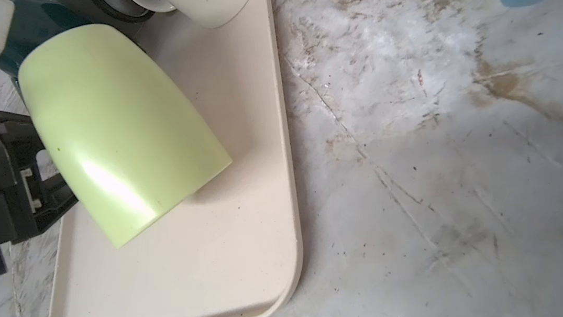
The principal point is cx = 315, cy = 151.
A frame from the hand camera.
Suppose the camera sits at the origin with axes x right, y down, z forward. Where, in inches, is the green mug?

(-3.6, 0.0, 7.1)

